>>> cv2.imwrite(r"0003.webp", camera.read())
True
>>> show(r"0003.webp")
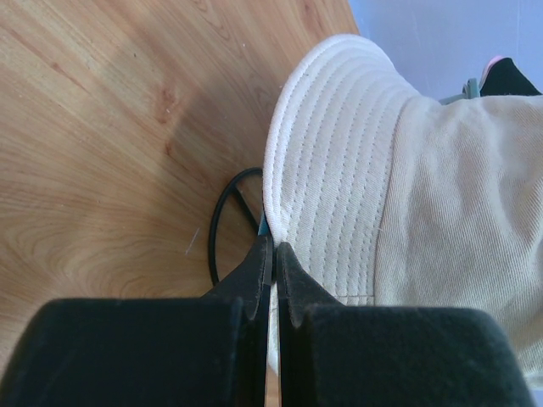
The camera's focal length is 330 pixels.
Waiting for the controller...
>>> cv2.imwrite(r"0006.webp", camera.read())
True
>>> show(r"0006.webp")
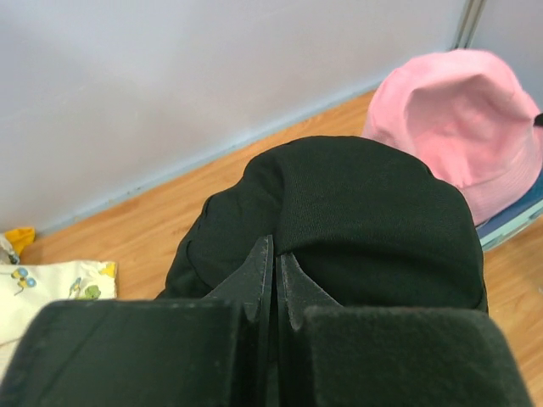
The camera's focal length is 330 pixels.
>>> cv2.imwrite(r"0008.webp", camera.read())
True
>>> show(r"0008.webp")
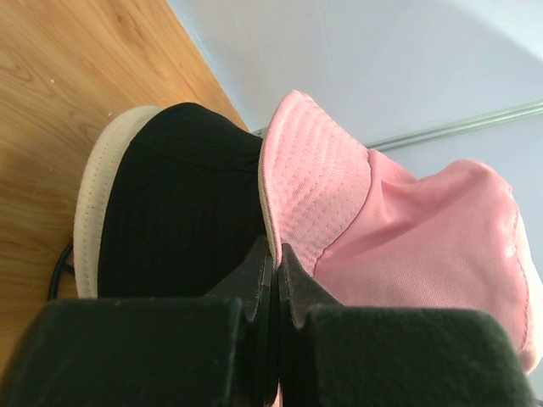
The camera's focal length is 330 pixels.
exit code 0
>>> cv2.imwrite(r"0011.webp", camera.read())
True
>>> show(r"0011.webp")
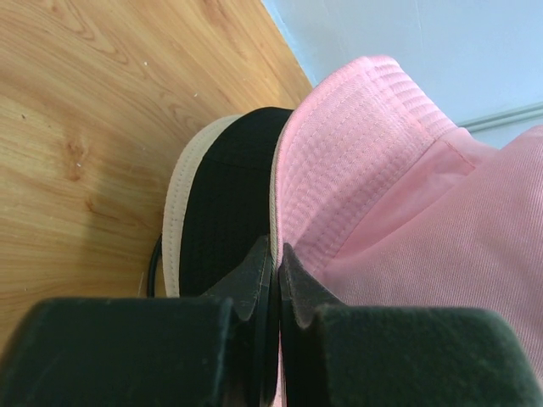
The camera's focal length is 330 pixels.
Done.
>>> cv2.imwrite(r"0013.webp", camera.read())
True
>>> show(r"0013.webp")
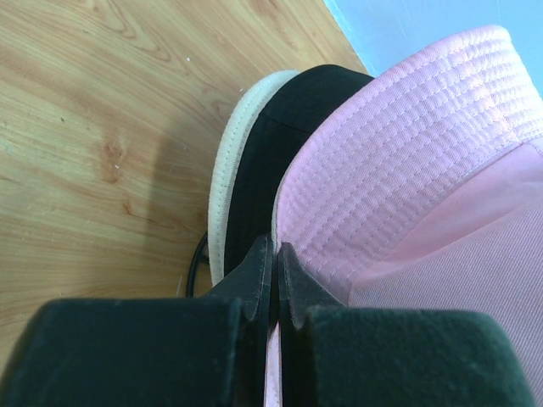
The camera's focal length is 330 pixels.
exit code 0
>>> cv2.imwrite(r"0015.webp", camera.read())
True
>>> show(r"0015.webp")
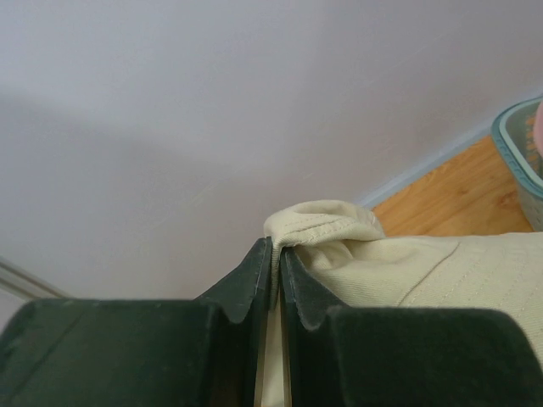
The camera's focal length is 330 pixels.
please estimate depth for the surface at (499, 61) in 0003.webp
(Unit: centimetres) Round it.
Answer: 44
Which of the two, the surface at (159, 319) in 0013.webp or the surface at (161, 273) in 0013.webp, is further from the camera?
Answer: surface at (161, 273) in 0013.webp
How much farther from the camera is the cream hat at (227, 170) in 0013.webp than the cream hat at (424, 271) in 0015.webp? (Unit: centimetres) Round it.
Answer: 2
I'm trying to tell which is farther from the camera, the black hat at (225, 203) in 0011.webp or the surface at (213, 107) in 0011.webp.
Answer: surface at (213, 107) in 0011.webp
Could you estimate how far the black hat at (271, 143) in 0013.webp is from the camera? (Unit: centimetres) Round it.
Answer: 17
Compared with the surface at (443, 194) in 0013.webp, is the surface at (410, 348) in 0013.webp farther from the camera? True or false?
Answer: false
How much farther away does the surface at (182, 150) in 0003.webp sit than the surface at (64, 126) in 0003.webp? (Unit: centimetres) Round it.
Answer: 7
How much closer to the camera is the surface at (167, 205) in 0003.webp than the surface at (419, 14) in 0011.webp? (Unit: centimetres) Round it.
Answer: 39
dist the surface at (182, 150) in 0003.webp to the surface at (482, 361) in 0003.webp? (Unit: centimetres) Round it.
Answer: 23
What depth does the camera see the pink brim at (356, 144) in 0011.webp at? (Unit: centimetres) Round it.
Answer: 20
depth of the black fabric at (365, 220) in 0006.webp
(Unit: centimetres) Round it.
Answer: 14
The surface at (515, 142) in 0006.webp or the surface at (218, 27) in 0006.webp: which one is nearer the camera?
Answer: surface at (515, 142) in 0006.webp
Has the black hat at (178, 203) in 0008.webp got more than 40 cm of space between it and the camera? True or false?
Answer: false
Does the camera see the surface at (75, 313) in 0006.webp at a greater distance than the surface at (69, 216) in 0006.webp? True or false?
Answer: false
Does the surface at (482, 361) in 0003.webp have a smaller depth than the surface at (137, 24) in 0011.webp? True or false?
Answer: true
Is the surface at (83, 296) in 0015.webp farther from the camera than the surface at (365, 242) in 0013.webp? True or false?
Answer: true
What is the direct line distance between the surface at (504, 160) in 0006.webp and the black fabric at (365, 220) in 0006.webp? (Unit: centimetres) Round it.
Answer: 35
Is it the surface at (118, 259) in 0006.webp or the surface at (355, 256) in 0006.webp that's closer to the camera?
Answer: surface at (355, 256) in 0006.webp
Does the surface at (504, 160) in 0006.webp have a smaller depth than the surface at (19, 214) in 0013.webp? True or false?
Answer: false
